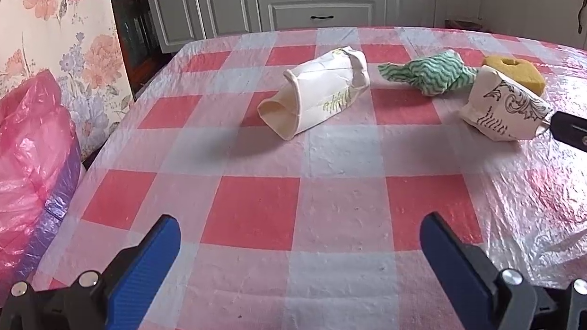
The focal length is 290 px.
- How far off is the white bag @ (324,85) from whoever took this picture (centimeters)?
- 21.8 cm
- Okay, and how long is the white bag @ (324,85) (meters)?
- 0.101 m
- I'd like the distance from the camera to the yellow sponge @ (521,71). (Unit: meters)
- 0.228 m
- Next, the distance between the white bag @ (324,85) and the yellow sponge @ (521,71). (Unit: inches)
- 8.1 in
